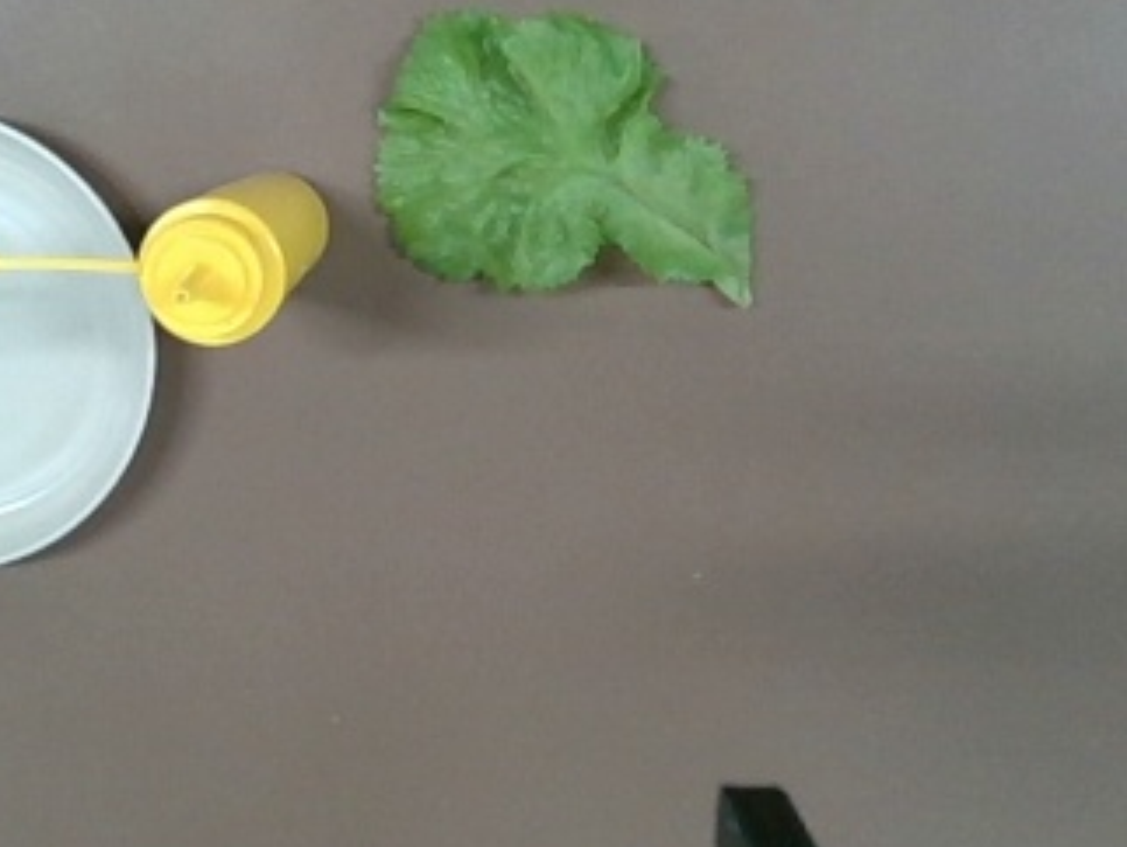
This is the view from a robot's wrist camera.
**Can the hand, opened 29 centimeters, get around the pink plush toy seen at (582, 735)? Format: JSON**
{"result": null}

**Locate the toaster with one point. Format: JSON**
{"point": null}

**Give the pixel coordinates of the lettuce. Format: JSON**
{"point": [554, 155]}

